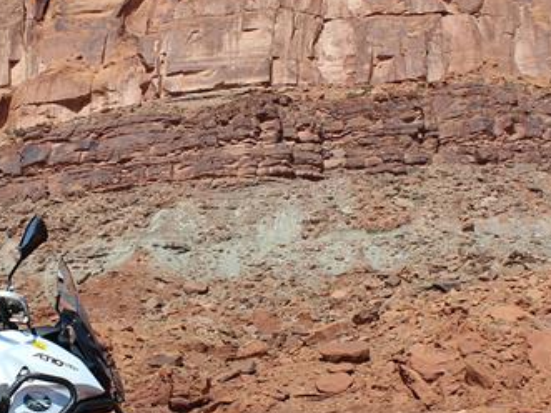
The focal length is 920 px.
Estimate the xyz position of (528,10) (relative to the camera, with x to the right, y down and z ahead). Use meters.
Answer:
(12.70, -9.98, 50.35)

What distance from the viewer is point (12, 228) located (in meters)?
37.3

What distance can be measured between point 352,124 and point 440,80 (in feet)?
22.9

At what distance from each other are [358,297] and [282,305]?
7.65 ft

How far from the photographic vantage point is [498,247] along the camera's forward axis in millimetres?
32771

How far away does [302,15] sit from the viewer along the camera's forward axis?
161ft

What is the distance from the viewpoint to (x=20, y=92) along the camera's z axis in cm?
5281

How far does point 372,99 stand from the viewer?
43777 millimetres

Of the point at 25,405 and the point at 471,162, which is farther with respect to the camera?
the point at 471,162

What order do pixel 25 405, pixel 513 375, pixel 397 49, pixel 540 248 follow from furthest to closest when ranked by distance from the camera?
pixel 397 49 > pixel 540 248 > pixel 513 375 > pixel 25 405

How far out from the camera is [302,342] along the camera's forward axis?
82.1 ft

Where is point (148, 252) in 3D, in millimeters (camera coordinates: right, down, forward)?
(-4552, 1641, 32784)

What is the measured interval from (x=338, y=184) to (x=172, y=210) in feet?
23.0

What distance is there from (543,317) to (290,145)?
17.6 metres

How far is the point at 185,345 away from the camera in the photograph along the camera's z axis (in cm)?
2460

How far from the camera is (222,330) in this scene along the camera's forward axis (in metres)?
26.7

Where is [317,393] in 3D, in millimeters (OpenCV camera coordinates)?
(912, 4246, 21061)

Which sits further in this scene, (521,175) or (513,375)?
(521,175)

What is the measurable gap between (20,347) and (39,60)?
53.9 metres

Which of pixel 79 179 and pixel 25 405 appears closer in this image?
pixel 25 405

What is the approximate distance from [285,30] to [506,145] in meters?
13.5

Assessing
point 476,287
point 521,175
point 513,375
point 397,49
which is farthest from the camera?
point 397,49

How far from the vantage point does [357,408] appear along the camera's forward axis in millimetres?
20176
